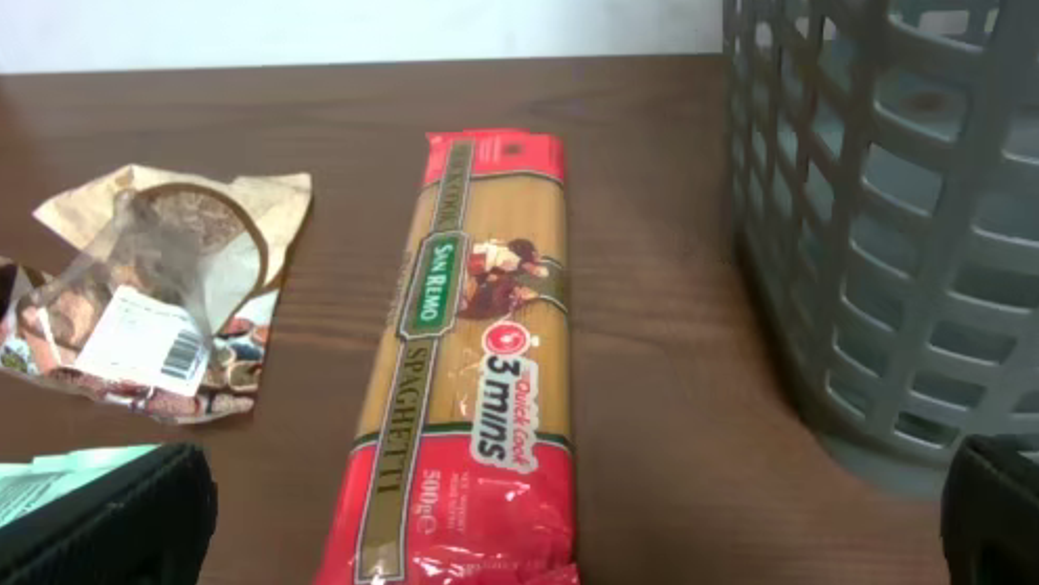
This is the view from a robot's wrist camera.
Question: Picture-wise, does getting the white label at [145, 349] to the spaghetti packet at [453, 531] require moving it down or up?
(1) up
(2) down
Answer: 2

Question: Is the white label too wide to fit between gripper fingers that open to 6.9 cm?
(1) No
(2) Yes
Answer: 1

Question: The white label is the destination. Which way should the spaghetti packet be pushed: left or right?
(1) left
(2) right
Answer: 1

